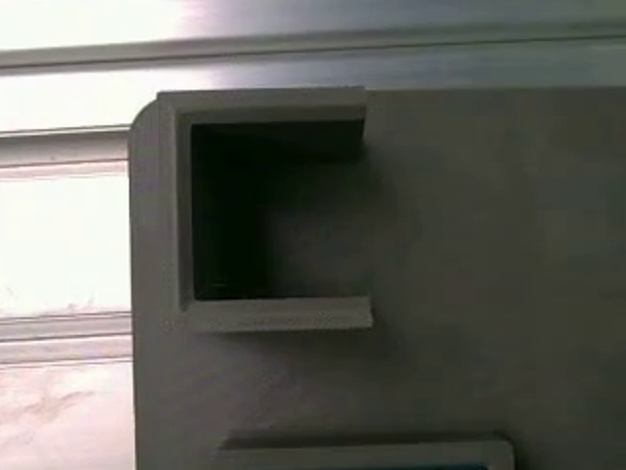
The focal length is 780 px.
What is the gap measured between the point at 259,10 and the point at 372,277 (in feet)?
0.206

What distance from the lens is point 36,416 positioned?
0.166m

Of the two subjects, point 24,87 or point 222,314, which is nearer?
point 222,314

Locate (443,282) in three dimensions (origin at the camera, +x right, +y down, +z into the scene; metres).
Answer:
(0.027, 0.010, 0.159)

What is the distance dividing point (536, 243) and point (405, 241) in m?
0.027

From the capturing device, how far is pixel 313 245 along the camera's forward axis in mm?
161

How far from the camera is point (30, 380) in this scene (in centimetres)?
16.6

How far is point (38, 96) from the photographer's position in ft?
0.562

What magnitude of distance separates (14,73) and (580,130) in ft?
0.397

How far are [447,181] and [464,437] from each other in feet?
0.172

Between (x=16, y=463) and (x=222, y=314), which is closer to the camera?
(x=222, y=314)

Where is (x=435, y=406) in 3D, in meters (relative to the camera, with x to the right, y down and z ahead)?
(0.025, 0.035, 0.158)

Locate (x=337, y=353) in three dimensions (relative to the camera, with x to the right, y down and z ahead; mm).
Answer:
(5, 24, 159)

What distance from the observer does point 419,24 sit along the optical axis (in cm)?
17.0

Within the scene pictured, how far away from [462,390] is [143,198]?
3.03 inches

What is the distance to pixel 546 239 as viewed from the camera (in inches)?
6.28

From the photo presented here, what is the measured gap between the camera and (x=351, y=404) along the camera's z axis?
0.158m

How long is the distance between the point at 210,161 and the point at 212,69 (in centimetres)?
4.0

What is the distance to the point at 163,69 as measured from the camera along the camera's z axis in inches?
6.74

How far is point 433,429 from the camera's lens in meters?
0.157

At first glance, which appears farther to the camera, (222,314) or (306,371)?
(306,371)
